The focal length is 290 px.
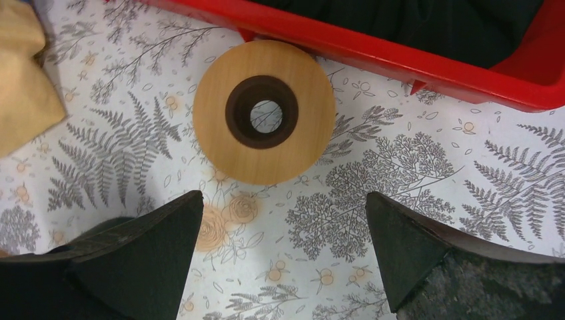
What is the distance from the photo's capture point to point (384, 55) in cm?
17.4

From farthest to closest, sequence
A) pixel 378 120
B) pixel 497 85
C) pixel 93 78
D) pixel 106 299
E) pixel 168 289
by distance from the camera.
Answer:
pixel 93 78 > pixel 378 120 > pixel 497 85 > pixel 168 289 > pixel 106 299

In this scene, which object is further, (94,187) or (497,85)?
(94,187)

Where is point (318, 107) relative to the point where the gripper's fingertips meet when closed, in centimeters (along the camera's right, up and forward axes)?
(2.7, 6.4, 8.3)

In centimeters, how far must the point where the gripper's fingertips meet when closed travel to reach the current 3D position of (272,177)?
8.8

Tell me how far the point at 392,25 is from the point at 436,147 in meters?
0.11

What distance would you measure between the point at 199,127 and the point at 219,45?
83 mm

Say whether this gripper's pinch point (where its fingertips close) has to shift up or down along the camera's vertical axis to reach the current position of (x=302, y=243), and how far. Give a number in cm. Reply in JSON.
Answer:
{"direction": "down", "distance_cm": 5.4}

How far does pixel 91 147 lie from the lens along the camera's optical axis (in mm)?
281

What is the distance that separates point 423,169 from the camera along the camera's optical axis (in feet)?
0.82

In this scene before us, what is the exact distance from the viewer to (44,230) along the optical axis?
0.941ft

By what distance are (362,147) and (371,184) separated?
0.03m

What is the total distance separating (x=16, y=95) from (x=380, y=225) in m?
0.31

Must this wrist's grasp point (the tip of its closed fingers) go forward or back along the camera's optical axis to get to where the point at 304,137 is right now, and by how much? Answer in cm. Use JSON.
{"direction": "forward", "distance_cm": 8.4}

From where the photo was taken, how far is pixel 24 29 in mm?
253

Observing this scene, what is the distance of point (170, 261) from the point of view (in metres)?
0.11

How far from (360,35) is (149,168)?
218 mm

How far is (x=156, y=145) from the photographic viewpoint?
0.27 meters

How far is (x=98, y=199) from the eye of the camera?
28.1cm

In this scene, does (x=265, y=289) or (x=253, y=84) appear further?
(x=265, y=289)

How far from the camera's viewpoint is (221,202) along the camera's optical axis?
0.27 m

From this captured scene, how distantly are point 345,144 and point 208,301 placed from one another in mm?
194

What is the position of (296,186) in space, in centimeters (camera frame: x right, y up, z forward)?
(1.0, -2.1, 26.1)

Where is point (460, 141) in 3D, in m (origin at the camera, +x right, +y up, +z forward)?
(0.151, 0.019, 0.246)

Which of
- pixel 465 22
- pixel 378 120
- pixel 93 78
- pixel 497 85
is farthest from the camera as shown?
pixel 93 78

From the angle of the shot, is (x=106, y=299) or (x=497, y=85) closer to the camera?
(x=106, y=299)

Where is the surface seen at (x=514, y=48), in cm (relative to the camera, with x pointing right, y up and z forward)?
(16.1, 8.1, 20.0)
